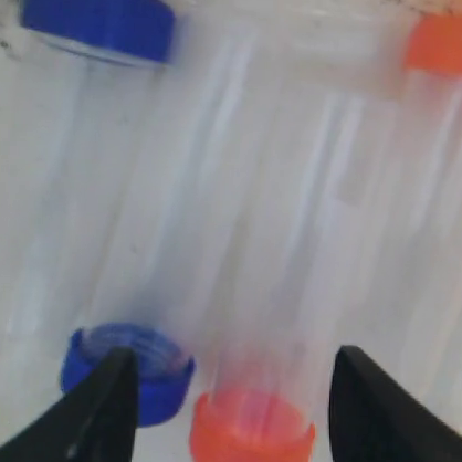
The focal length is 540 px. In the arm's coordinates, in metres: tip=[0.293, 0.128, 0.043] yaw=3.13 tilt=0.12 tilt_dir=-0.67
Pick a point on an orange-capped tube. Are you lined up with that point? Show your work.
Orange-capped tube: pixel (250, 441)
Spot straight below the gripper: (249, 304)
Offset right in the image ≈ 0.002 m
Offset up in the image ≈ -0.028 m
Image right, in the arm's axes = (cos(yaw), sin(yaw)) = (cos(3.13), sin(3.13)) = (-1.000, 0.012)
Image up, in the arm's axes = (-sin(yaw), cos(yaw)) = (-0.012, -1.000)
Move = offset right × image right + offset up × image up = 0.002 × (-1.000, 0.012) + (-0.028) × (-0.012, -1.000) = (-0.002, 0.028) m
Target = tip + move = (0.293, 0.128) + (-0.002, 0.028) = (0.291, 0.156) m
Length of the move = √((-0.002)² + 0.028²) = 0.028 m
Lined up (within 0.02 m)? 0.028 ≥ 0.02, so no
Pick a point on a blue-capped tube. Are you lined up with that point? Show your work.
Blue-capped tube: pixel (149, 381)
Spot straight below the gripper: (249, 304)
Offset right in the image ≈ -0.025 m
Offset up in the image ≈ -0.011 m
Image right, in the arm's axes = (cos(yaw), sin(yaw)) = (cos(3.13), sin(3.13)) = (-1.000, 0.012)
Image up, in the arm's axes = (-sin(yaw), cos(yaw)) = (-0.012, -1.000)
Move = offset right × image right + offset up × image up = -0.025 × (-1.000, 0.012) + (-0.011) × (-0.012, -1.000) = (0.025, 0.011) m
Target = tip + move = (0.293, 0.128) + (0.025, 0.011) = (0.318, 0.139) m
Length of the move = √(0.025² + 0.011²) = 0.027 m
Lined up (within 0.02 m)? 0.027 ≥ 0.02, so no
